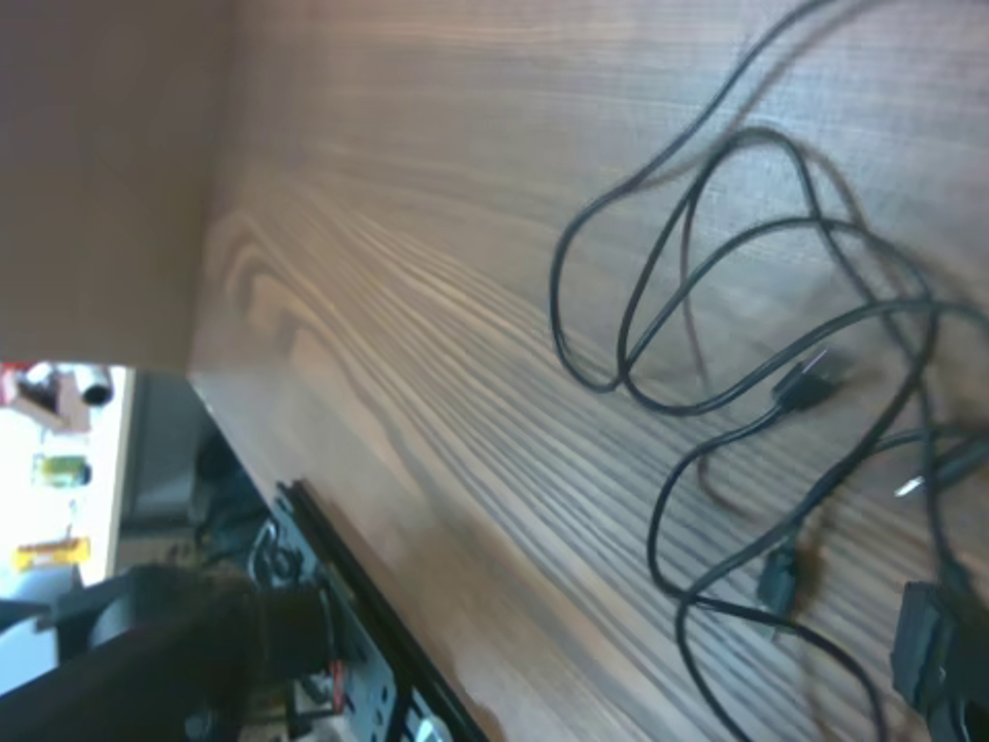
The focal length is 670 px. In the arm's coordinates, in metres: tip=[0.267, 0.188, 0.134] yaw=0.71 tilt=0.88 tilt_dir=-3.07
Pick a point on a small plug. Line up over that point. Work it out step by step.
Small plug: at (810, 382)
Spot straight below the gripper: (939, 503)
Gap right in the image: about -0.041 m
Gap up in the image: about 0.038 m
Image right, in the arm's axes = (cos(yaw), sin(yaw)) = (cos(0.71), sin(0.71)) = (0.758, 0.652)
Image up, in the arm's axes = (-sin(yaw), cos(yaw)) = (-0.652, 0.758)
Move = gap right * image right + gap up * image up = -0.041 * (0.758, 0.652) + 0.038 * (-0.652, 0.758) = (-0.056, 0.002) m
Goal = tip + move = (0.267, 0.188) + (-0.056, 0.002) = (0.211, 0.190) m
Distance to move = sqrt((-0.056)^2 + 0.002^2) = 0.056 m
Lined up before moving (within 0.02 m)? 0.056 >= 0.02, so no
